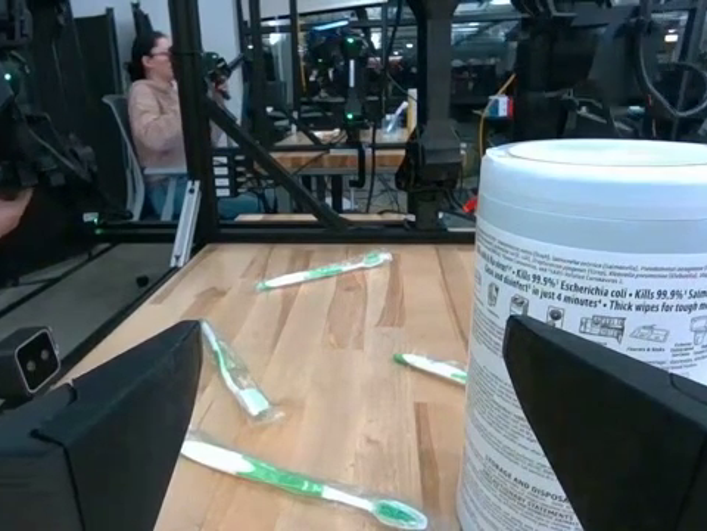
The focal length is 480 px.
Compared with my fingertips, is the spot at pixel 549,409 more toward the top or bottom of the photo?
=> The spot at pixel 549,409 is closer to the bottom edge than the fingertips.
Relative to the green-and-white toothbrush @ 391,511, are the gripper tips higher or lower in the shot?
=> The gripper tips are higher in the shot.
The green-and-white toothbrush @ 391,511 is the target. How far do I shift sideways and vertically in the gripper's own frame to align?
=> Move the gripper 3.2 centimeters to the right and 18.4 centimeters down.
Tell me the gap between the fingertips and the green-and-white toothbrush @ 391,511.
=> Estimated at 22.3 centimeters.
